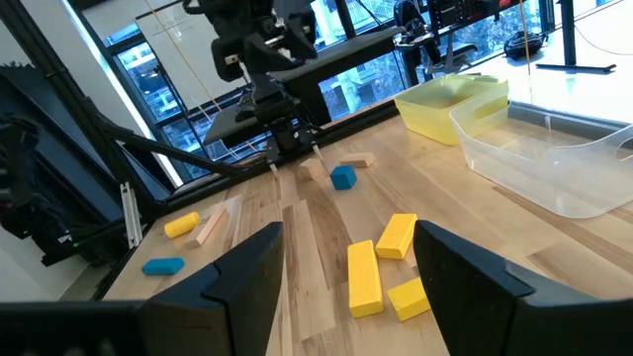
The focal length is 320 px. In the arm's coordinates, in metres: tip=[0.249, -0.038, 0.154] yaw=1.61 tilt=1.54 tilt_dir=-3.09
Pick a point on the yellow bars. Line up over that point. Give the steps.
Yellow bars: pixel (363, 277)
Where the gripper would land: below the picture
Error right in the picture: about -0.027 m
Error up in the picture: about 0.162 m
Picture right, in the arm's axes = (cos(yaw), sin(yaw)) = (cos(1.61), sin(1.61)) = (-0.039, 0.999)
Picture up, in the arm's axes = (-sin(yaw), cos(yaw)) = (-0.999, -0.039)
Move = error right * picture right + error up * picture up = -0.027 * (-0.039, 0.999) + 0.162 * (-0.999, -0.039) = (-0.161, -0.033) m
Goal = tip + move = (0.249, -0.038) + (-0.161, -0.033) = (0.088, -0.071) m
Distance to move = sqrt((-0.161)^2 + (-0.033)^2) = 0.164 m
Lined up before moving (within 0.02 m)? 0.164 >= 0.02, so no
